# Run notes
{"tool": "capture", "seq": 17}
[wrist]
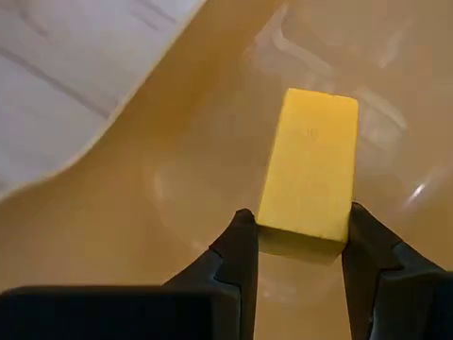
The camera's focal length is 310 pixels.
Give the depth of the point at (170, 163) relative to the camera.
Close to 20.2 cm.
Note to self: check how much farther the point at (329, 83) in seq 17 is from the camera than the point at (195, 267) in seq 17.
It's 11.4 cm deeper.
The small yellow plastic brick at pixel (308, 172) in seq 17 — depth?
The small yellow plastic brick at pixel (308, 172) in seq 17 sits about 10.2 cm away.
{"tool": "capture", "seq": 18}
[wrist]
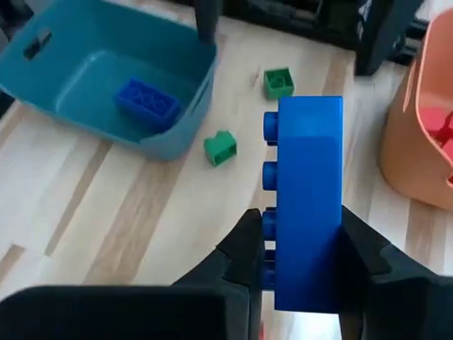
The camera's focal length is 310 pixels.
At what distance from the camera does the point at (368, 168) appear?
Somewhere near 35.2 cm.
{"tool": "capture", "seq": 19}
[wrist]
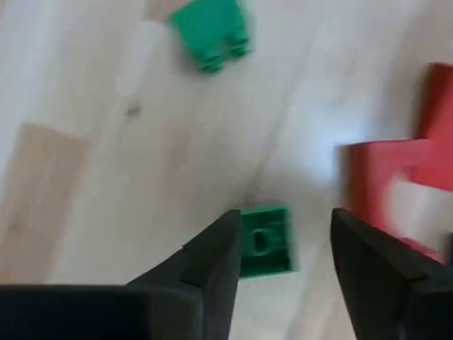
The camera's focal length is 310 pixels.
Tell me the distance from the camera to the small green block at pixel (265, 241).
It's 14.1 cm away.
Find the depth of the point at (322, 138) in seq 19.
I'd estimate 16.1 cm.
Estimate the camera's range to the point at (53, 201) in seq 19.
Maybe 17.7 cm.
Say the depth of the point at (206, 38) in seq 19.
Maybe 13.4 cm.
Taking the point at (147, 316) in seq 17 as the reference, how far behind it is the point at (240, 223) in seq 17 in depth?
My estimate is 5.4 cm.
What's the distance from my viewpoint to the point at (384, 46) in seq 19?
About 15.7 cm.
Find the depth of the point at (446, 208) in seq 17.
18.0 cm or so.
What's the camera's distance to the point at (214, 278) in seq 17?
About 6.2 cm.
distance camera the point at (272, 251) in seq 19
It's roughly 14.1 cm from the lens.
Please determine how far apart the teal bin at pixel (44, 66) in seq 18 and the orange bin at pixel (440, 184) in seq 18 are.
Roughly 44.1 cm.
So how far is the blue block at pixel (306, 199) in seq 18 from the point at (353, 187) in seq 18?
Straight line: 28.1 cm.
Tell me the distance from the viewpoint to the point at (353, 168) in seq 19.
I'd say 15.1 cm.
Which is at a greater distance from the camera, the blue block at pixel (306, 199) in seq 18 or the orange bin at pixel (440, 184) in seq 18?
The orange bin is further away.
